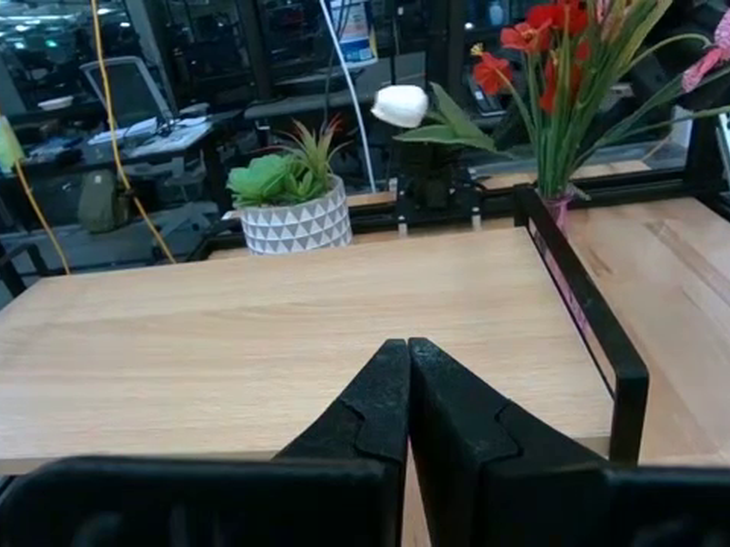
Input: How far is the point at <196, 198> from me, looking through this camera? A rough figure will do. Reply in plain English.
Output: The range from the camera to the point at <196, 198> is 10 feet.
Input: Estimate the distance from the camera to the point at <221, 339>. A rough figure will do. Reply in plain English.
Output: Measured from the camera, the point at <221, 339> is 1 foot away.
Input: Is the point at <314, 441> more distant from the camera than 0.4 feet?
Output: no
Input: Distance from camera to the point at <117, 146>: does it exceed 3 feet?
Output: yes
Input: Distance of the point at <663, 154> from the lens? A rough figure will do. Reply in plain English.
Output: In this image, the depth of the point at <663, 154> is roughly 3 feet.
